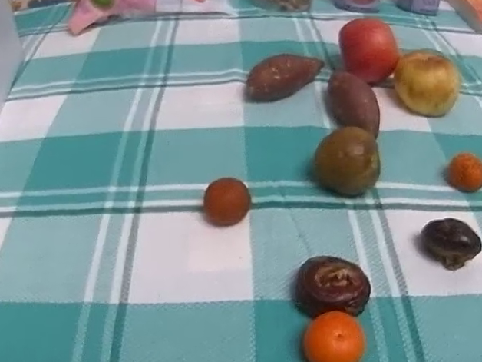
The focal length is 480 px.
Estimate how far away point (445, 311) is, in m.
0.273
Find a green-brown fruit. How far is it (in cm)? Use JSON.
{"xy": [347, 157], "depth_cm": 31.5}
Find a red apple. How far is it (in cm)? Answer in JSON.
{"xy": [368, 42], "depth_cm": 41.0}
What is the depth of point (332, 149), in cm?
32.0
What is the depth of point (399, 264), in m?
0.298
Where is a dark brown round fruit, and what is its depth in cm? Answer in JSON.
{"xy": [227, 199], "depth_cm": 31.0}
